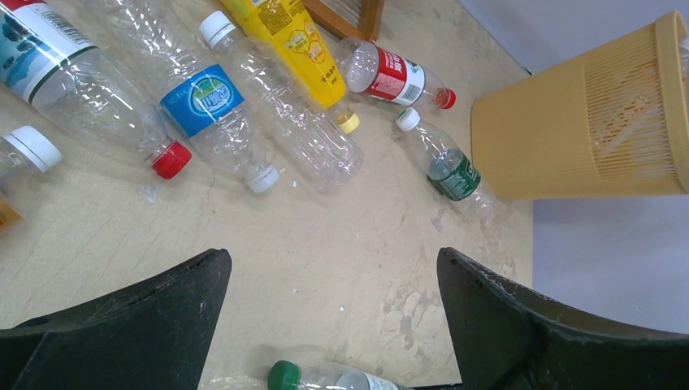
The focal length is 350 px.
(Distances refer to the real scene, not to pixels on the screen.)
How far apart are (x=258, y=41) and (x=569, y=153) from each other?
468 millimetres

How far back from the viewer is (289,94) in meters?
0.35

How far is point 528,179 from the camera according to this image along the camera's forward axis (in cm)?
59.3

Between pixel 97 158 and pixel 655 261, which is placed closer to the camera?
pixel 97 158

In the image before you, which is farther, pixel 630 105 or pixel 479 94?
pixel 479 94

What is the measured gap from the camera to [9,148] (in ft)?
0.74

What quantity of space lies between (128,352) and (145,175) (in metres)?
0.27

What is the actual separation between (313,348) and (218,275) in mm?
304

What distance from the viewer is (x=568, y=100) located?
1.735ft

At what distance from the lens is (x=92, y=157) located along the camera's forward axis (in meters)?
0.29

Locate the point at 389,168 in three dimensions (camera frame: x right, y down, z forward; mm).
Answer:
(59, -44, 514)

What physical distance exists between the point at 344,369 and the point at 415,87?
0.37 m

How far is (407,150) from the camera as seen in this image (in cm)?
54.5

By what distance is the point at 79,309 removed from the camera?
0.08 m

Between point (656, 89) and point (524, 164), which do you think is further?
point (524, 164)

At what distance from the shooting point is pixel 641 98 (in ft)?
1.48

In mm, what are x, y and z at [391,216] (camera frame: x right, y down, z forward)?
(61, 26, 507)

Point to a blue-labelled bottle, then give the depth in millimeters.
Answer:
(206, 101), 296 millimeters
